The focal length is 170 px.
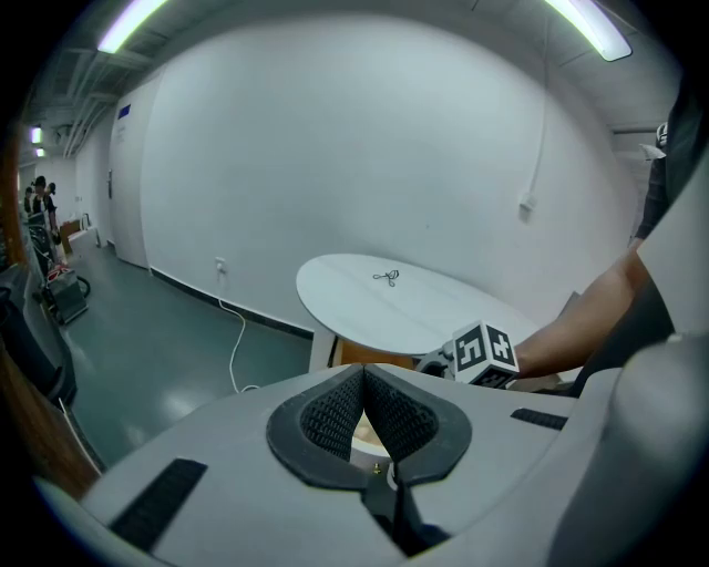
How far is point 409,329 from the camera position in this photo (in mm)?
387

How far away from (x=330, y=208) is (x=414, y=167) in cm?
46.3

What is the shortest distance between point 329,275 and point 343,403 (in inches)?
18.23

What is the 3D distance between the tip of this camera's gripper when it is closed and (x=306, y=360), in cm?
112.1

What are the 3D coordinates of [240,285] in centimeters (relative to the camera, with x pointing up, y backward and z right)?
(-2.1, -106.1, -84.3)

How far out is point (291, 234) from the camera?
88.3 cm

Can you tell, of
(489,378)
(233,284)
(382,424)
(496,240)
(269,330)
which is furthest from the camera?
(269,330)

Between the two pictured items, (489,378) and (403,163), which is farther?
(403,163)

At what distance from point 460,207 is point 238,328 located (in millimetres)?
1641

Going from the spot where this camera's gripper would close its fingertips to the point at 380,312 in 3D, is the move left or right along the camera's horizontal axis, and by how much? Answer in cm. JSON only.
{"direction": "right", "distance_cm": 4.8}

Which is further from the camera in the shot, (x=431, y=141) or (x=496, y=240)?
(x=496, y=240)

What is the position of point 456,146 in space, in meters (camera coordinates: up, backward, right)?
(0.668, -0.618, 0.483)

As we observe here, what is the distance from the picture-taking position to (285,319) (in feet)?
3.755

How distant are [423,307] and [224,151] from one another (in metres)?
1.347

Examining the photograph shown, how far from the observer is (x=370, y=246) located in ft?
2.866

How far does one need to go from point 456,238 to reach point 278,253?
1.013 metres

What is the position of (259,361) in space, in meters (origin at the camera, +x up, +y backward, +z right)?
(-0.513, -0.932, -0.637)

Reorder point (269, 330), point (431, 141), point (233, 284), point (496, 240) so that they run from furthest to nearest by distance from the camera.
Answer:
point (269, 330) → point (233, 284) → point (496, 240) → point (431, 141)

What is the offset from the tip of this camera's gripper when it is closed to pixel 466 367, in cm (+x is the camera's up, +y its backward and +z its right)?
(-5.8, -7.4, 13.4)

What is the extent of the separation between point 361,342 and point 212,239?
127.5 centimetres

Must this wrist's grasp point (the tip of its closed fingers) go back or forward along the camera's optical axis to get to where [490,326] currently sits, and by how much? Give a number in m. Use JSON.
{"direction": "forward", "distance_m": 0.082}

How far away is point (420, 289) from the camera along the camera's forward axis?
2.039 ft

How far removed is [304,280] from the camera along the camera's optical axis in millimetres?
452

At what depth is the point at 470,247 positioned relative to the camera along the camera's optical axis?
32.27 inches

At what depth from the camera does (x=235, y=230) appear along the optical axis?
0.898 meters

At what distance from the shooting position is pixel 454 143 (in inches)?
24.12

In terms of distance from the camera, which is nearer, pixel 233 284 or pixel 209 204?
pixel 209 204
